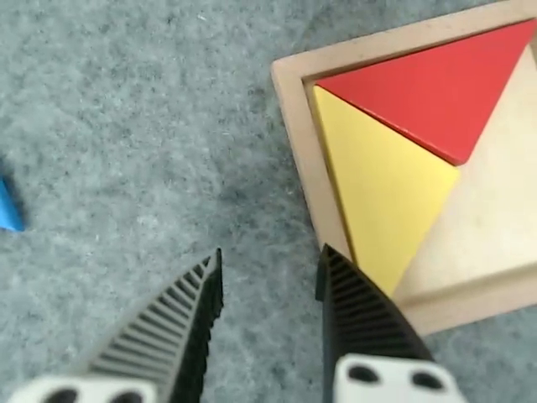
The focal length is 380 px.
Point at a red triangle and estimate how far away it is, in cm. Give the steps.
Position in the image: (437, 94)
Opposite edges: (426, 50), (458, 164)
Apparent size = √((458 − 426)² + (164 − 50)²) = 118 px
Actual size ≈ 4.5 cm
Distance = focal length × actual size ÷ apparent size = 380 × 4.5 ÷ 118 = 14.5 cm
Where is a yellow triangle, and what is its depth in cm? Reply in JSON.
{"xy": [394, 185], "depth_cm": 14.3}
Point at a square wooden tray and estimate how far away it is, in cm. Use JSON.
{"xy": [442, 295], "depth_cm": 14.6}
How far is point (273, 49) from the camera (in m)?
0.15
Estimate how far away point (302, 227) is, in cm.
14.7
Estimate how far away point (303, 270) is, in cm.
14.7
